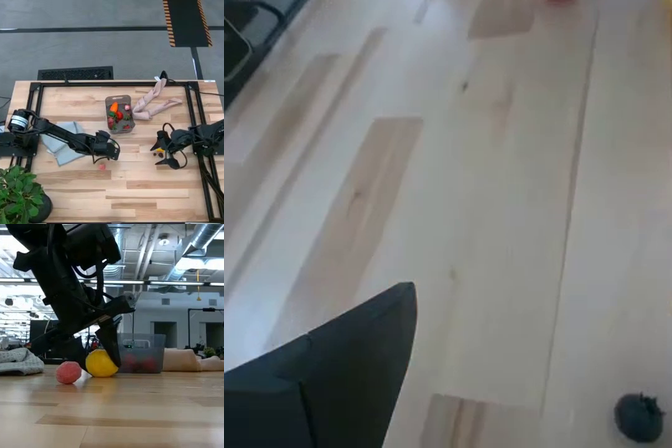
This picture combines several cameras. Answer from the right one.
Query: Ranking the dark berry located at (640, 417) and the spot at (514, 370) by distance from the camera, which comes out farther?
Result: spot at (514, 370)
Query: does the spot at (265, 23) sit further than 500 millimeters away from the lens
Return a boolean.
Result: False
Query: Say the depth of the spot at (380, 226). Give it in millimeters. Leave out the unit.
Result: 216
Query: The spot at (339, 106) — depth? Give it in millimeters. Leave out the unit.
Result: 290
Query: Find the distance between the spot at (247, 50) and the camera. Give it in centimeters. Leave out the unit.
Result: 35.0
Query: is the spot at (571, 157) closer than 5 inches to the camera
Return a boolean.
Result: False
